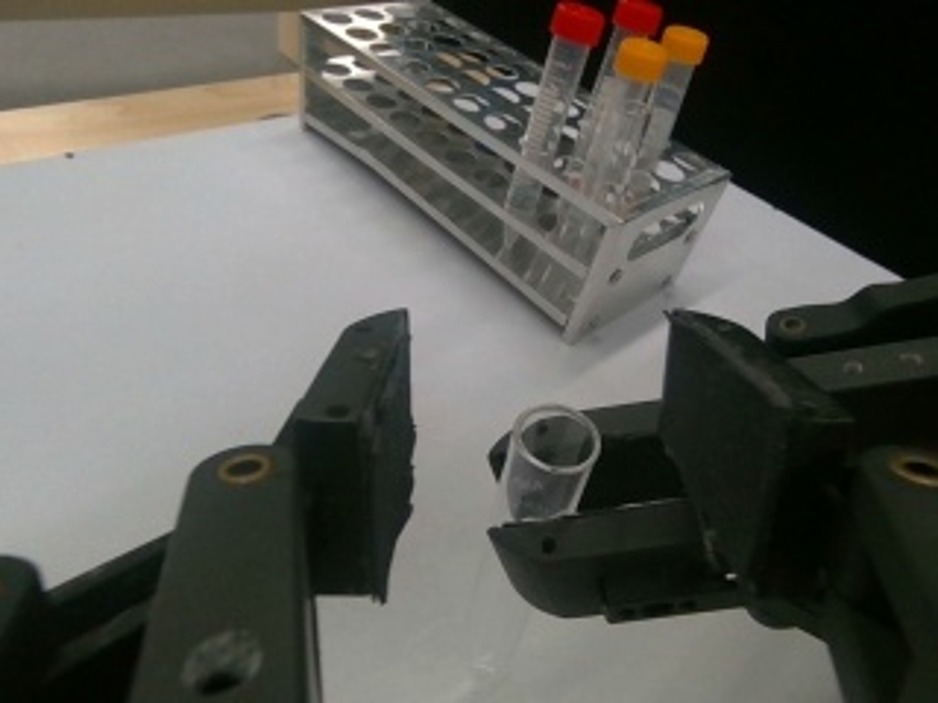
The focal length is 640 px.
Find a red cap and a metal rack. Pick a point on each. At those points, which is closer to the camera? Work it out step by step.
Red cap: at (573, 30), depth ≈ 26.2 cm
Metal rack: at (417, 86), depth ≈ 33.0 cm
Depths: 26.2 < 33.0
Closer: red cap
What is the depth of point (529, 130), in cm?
29.7
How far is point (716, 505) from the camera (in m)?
0.10
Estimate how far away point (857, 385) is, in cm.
12.5
